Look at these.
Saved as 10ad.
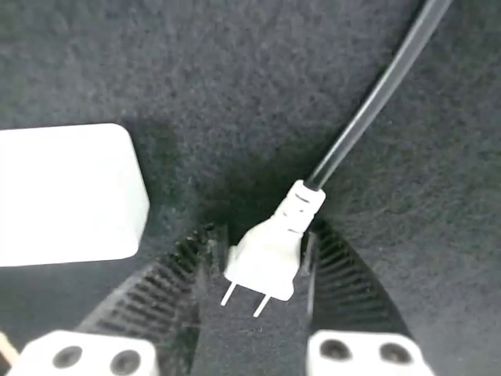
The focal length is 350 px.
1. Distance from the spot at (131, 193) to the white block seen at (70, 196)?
About 1.3 cm.
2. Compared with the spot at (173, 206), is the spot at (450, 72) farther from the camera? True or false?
False.
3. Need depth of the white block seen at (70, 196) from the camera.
About 8.1 cm.
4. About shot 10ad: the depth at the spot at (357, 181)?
9.6 cm or so.
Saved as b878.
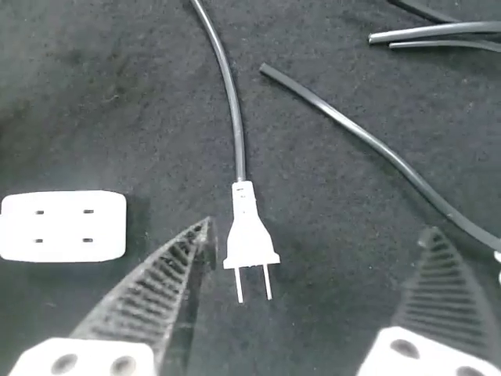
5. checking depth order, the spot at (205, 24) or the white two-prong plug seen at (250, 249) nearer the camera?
Closer: the white two-prong plug seen at (250, 249)
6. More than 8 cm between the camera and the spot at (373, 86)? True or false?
True.
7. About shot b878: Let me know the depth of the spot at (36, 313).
The camera is 16.5 cm from the spot at (36, 313).
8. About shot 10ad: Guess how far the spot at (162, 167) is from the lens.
Close to 9.1 cm.
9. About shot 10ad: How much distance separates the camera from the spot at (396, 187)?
The spot at (396, 187) sits about 9.7 cm away.
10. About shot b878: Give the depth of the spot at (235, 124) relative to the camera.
Around 16.8 cm.
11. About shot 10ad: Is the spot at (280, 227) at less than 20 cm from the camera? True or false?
True.
